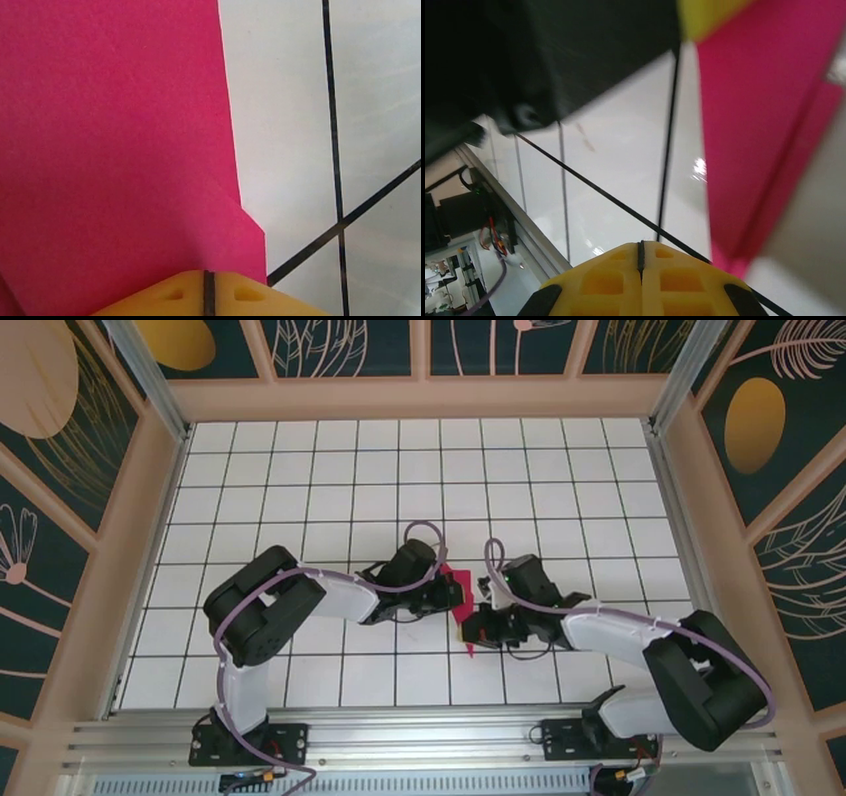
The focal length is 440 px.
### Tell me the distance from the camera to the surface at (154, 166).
About 3.4in.

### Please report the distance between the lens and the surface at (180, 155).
About 3.6in.

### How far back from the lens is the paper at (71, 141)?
About 2.8in.

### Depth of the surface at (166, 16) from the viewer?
About 3.4in.

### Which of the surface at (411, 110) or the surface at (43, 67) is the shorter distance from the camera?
The surface at (43, 67).

